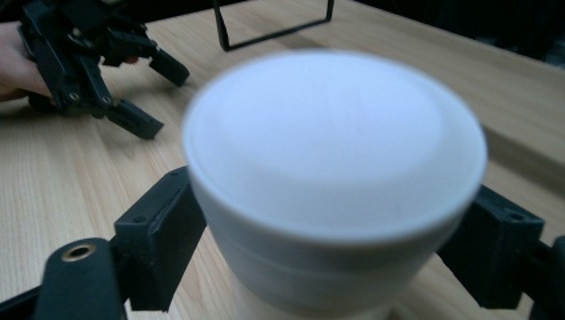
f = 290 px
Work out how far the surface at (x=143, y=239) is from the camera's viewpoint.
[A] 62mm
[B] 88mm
A
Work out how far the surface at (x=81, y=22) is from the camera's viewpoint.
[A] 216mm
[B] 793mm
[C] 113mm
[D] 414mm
A
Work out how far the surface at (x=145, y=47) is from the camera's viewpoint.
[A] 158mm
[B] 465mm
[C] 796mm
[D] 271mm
D
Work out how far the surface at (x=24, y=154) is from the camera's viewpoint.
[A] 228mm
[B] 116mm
A
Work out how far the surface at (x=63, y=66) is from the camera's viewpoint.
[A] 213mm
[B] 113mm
A
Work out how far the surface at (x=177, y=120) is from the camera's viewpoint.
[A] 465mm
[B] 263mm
B
